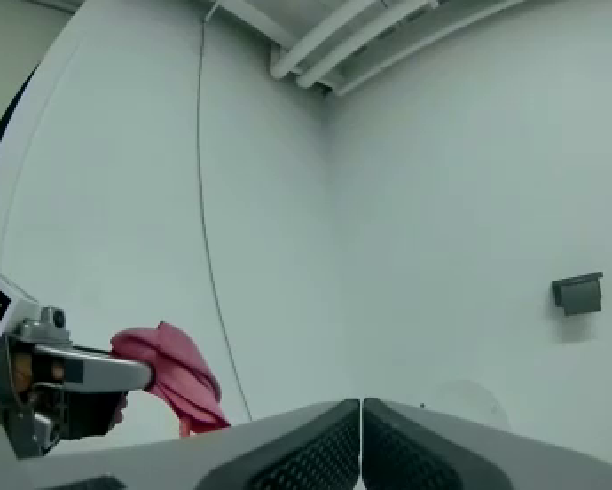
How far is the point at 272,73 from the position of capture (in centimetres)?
155.2

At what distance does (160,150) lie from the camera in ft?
3.39

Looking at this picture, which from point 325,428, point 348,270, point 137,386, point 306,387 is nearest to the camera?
point 325,428

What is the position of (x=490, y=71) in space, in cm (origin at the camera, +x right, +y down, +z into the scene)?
(80.3, -84.6, 96.3)

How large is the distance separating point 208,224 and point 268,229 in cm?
29.0

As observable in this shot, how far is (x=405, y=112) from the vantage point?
51.97 inches

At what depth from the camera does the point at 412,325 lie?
1115 millimetres

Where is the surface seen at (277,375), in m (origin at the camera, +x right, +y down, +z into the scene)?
(-0.135, 0.543, 1.062)

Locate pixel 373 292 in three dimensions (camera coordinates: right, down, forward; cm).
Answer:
(33.9, 23.8, 131.3)

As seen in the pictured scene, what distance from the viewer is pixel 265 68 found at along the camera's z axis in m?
1.58

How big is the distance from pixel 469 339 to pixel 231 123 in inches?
58.07

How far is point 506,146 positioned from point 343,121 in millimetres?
1054

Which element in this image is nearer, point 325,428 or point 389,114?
point 325,428

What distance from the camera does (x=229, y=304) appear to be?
1039 mm

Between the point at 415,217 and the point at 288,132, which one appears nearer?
the point at 415,217

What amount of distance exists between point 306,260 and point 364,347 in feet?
1.79

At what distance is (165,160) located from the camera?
3.410 ft

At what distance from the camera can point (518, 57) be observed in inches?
33.80

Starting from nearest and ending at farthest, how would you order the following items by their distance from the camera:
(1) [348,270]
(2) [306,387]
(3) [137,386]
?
(3) [137,386]
(2) [306,387]
(1) [348,270]

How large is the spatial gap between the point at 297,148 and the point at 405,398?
1.48 metres

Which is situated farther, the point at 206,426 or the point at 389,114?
the point at 389,114

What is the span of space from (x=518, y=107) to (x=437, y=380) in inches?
49.26

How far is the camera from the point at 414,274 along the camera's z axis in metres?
1.15
